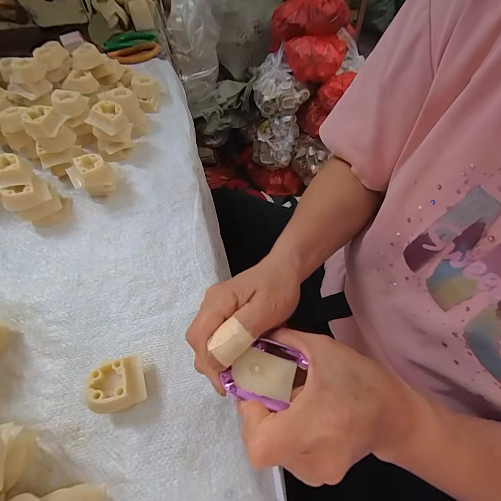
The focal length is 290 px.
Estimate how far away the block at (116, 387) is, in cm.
23.5
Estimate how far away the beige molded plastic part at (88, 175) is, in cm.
34.2
